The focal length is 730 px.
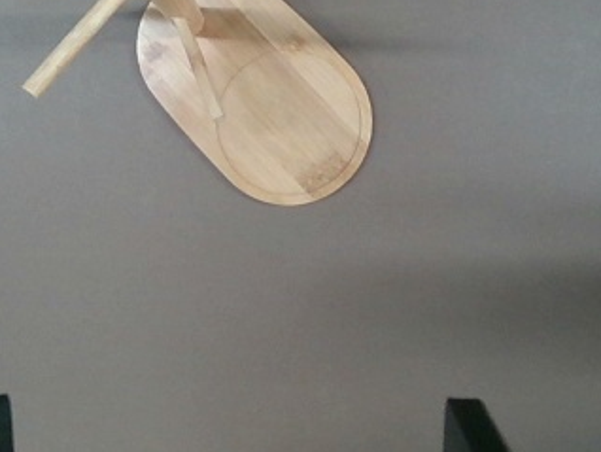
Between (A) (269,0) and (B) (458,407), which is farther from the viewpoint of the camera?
(A) (269,0)

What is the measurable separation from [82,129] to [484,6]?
353 mm

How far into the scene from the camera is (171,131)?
60.8cm

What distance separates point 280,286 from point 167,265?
9.8cm

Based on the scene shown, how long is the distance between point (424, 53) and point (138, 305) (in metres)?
0.322

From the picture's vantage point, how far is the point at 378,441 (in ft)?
2.156

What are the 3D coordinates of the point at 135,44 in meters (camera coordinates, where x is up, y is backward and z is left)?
(0.151, -0.596, 0.138)

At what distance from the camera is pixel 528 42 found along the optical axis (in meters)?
0.614

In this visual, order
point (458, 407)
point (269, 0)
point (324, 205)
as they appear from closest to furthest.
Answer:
point (458, 407) → point (269, 0) → point (324, 205)

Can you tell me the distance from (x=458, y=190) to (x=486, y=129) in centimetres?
5.7

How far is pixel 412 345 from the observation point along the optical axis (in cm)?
64.6

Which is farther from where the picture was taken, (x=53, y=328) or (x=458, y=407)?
(x=53, y=328)

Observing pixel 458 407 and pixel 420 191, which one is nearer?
pixel 458 407

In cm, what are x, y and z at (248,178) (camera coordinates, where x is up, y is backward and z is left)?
(4.0, -60.7, 4.3)

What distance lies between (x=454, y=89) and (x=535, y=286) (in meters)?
0.184

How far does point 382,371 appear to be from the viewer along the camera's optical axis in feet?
2.127

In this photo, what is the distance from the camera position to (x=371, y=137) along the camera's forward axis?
61.8 cm

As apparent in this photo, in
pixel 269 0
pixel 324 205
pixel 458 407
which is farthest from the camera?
pixel 324 205

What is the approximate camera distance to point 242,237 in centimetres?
62.4

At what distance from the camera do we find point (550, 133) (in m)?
0.627

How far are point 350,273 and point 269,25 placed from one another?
0.719 feet

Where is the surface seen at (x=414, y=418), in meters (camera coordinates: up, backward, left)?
(-0.166, -0.656, -0.099)

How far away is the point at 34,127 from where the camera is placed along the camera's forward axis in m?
0.601
